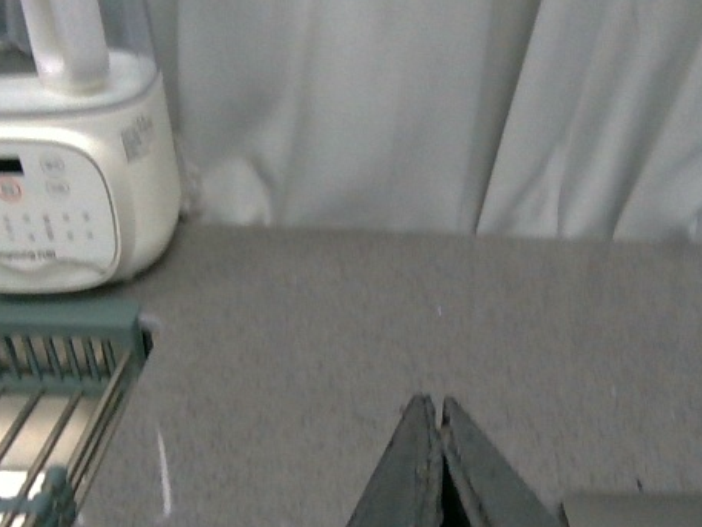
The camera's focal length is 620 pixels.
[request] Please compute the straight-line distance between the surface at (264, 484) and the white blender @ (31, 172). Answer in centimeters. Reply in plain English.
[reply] approx 29.8 cm
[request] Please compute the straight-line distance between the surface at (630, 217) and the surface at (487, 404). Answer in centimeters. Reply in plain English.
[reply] approx 34.6 cm
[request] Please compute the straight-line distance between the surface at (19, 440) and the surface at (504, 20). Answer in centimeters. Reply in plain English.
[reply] approx 57.4 cm
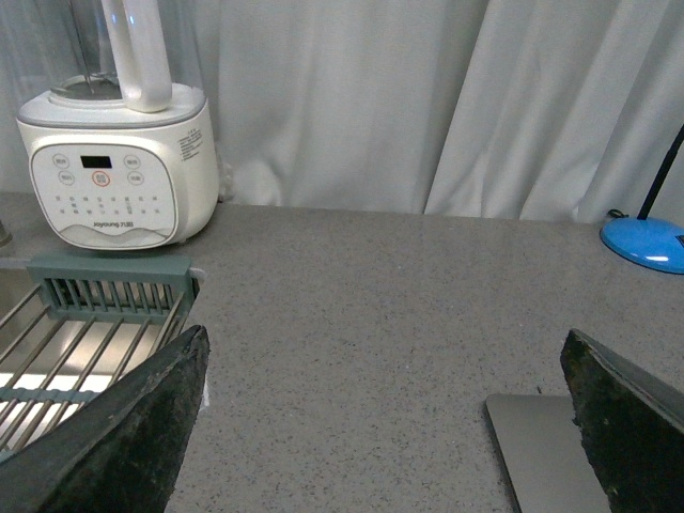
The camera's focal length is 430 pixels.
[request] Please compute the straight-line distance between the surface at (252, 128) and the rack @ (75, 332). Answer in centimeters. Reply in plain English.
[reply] approx 37.8 cm
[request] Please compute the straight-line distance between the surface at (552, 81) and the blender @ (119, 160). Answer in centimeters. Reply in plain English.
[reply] approx 57.9 cm
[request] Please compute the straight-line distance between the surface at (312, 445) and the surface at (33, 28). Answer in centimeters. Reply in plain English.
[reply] approx 57.4 cm
